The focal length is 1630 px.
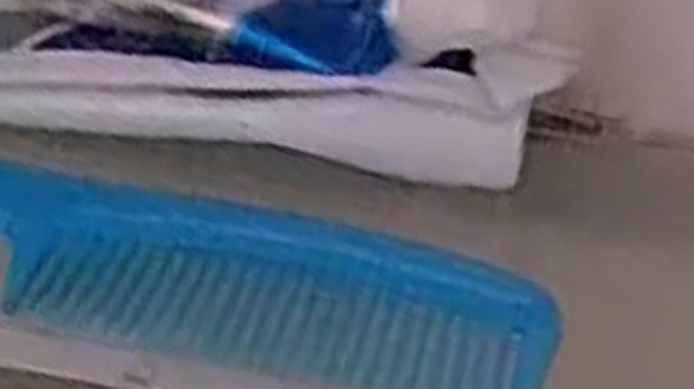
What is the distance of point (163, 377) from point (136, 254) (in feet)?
0.14

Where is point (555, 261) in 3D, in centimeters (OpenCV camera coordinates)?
(4.9, 1.6, 38.3)

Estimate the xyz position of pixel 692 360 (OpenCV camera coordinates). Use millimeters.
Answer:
(80, 39, 384)

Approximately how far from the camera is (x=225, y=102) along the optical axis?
0.35 meters

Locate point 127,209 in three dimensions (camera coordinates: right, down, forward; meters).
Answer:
(-0.048, 0.003, 0.351)

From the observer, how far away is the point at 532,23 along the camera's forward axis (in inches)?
13.16

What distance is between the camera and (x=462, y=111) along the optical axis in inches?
13.71

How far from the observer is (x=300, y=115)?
0.35m

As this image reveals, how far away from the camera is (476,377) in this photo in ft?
1.06

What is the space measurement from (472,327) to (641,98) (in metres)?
0.09

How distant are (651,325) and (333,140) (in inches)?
3.60

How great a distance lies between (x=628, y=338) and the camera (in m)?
0.38

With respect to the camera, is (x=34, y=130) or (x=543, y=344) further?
(x=34, y=130)

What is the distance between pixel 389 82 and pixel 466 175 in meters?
0.03

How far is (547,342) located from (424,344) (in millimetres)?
25

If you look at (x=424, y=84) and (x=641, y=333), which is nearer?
(x=424, y=84)

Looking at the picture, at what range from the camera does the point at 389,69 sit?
1.132 ft

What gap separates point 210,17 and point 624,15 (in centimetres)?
10.3

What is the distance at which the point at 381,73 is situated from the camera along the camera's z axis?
0.34 m

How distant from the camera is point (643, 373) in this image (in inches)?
15.09

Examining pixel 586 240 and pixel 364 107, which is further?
pixel 586 240
